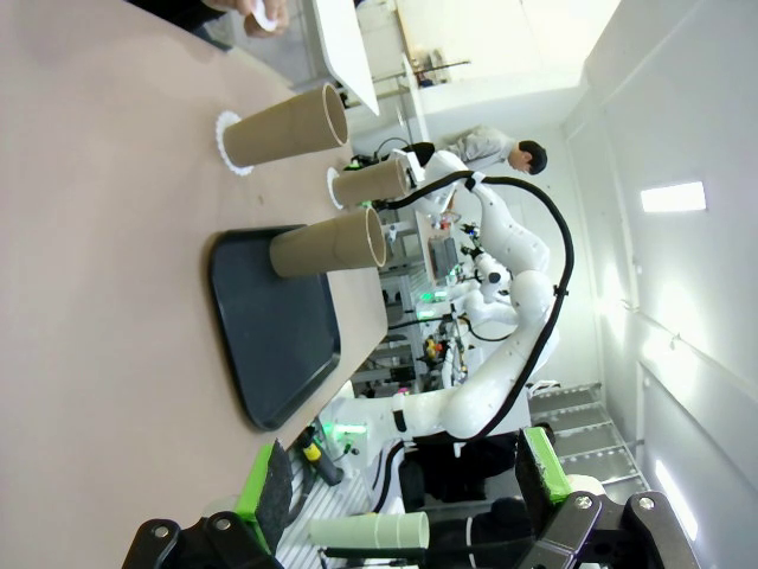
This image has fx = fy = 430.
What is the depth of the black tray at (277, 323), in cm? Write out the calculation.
Real size: about 26.2 cm
Edges: (256, 229), (297, 406)
Size in the image = sqrt((297 - 256)^2 + (406 - 229)^2) = 182 px
Depth = focal length * real size / size in the image = 430 * 26.2 / 182 = 61.9 cm
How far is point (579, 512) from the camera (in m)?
0.086
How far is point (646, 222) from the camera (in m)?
3.261
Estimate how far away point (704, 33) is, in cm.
171.4
